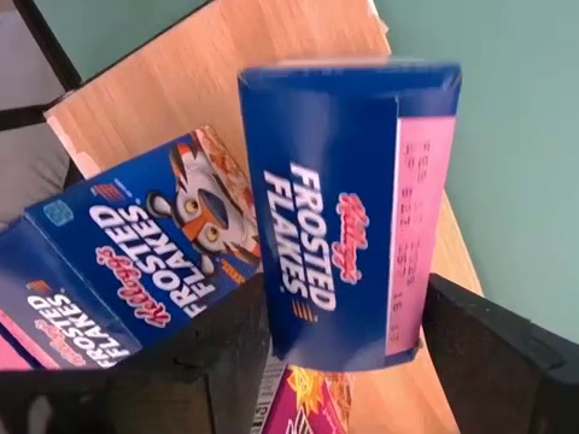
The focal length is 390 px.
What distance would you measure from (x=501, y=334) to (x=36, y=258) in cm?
11.8

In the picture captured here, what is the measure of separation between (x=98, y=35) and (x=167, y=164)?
0.158 meters

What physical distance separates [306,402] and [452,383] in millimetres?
122

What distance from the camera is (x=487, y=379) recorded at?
0.225 ft

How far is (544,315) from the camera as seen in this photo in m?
0.252

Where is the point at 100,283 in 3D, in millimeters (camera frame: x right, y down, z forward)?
(-55, 20, 117)

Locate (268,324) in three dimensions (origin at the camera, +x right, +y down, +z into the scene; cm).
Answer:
(-0.5, 2.6, 9.4)

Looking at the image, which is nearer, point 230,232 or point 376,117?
point 376,117

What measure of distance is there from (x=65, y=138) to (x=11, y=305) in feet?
0.507

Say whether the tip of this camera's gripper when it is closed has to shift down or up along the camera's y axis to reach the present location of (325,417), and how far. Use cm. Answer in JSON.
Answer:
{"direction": "down", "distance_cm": 8.5}

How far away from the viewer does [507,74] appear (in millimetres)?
204

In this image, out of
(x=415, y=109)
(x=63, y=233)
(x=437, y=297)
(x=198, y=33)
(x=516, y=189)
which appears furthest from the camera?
(x=516, y=189)

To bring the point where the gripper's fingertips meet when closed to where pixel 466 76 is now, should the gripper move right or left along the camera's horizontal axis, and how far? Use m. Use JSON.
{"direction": "right", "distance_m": 0.082}

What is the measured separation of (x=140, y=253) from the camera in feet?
0.440

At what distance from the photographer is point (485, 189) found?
9.13 inches

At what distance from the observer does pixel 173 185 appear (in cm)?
16.3

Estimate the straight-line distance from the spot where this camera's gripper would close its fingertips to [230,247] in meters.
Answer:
0.081

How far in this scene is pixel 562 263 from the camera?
235 millimetres

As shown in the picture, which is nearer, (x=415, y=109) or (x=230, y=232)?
(x=415, y=109)

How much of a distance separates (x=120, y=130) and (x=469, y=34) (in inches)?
7.90

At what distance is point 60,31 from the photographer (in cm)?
27.0

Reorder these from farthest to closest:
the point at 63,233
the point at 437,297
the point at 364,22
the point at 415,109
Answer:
the point at 364,22 → the point at 63,233 → the point at 437,297 → the point at 415,109

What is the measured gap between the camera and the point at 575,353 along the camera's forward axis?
0.060 metres

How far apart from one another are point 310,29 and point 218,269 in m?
0.116

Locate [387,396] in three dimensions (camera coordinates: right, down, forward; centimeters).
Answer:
(6.6, 12.1, 25.8)

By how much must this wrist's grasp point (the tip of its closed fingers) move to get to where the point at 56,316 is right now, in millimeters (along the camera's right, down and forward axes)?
(-84, 9, 8)

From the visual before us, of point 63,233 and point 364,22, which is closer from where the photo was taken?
point 63,233
